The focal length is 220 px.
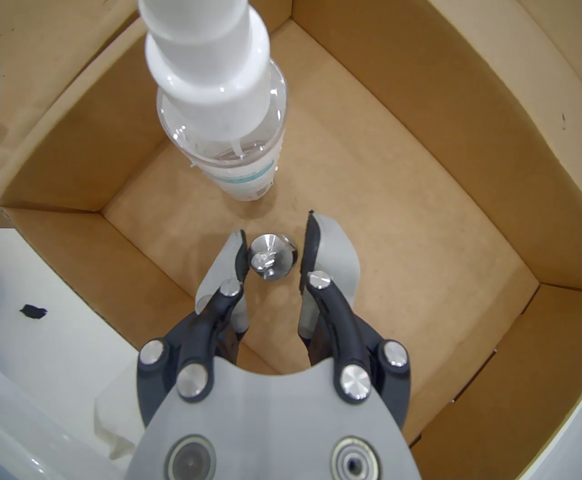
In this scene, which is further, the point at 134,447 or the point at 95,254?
the point at 134,447

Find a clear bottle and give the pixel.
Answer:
(218, 113)

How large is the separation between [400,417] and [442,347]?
0.155 metres

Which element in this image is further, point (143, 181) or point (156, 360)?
point (143, 181)

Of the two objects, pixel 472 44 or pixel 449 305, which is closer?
pixel 472 44

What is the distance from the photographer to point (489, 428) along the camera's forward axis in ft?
0.424

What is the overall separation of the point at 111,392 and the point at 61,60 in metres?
0.253

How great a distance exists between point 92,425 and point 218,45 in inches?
10.23

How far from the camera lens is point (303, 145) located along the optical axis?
155 millimetres

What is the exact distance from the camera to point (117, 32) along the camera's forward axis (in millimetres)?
88

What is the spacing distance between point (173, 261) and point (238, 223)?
53mm

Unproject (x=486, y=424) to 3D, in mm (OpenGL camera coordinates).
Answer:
(147, -135, -133)

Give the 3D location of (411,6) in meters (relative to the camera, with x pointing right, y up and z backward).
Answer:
(0.068, 0.116, -0.098)

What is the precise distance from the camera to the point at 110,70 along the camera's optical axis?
0.090m

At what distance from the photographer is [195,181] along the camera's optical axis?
0.497ft

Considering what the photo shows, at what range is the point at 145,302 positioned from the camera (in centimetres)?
11.7

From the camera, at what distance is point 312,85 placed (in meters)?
0.154

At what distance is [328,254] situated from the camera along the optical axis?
101 millimetres
